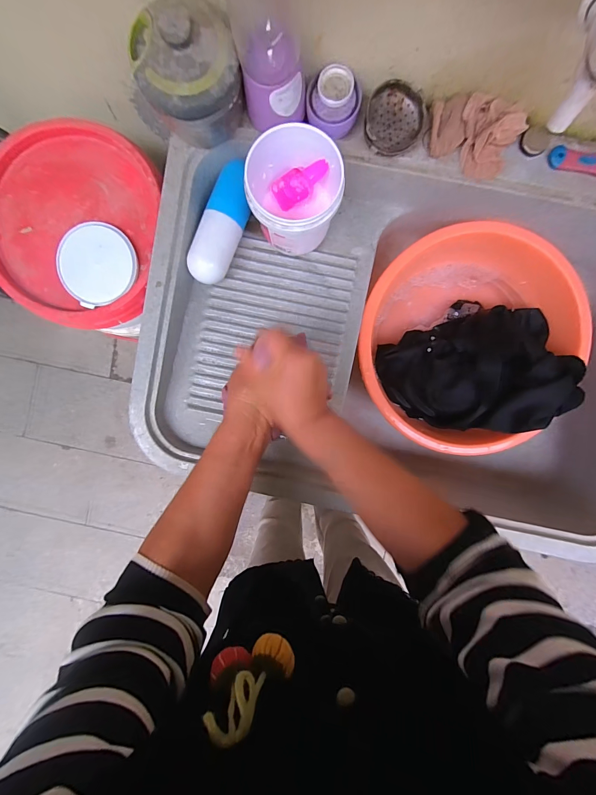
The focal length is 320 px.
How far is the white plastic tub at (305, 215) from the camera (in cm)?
45.2
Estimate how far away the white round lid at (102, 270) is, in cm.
49.7
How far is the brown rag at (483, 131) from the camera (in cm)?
40.8
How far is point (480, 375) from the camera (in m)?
0.477
